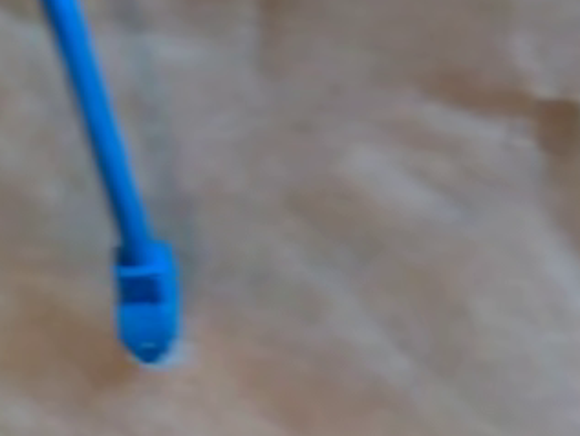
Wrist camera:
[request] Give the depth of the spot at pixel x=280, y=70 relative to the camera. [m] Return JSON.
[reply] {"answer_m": 0.244}
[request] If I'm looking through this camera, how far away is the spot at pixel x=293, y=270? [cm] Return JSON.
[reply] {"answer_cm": 26.1}
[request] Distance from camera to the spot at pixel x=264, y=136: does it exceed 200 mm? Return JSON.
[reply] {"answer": true}
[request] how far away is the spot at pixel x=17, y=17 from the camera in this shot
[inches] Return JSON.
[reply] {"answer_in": 9.2}
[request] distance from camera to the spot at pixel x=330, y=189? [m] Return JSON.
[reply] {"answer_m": 0.256}
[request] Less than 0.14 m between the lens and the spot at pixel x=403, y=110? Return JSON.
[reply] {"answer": false}
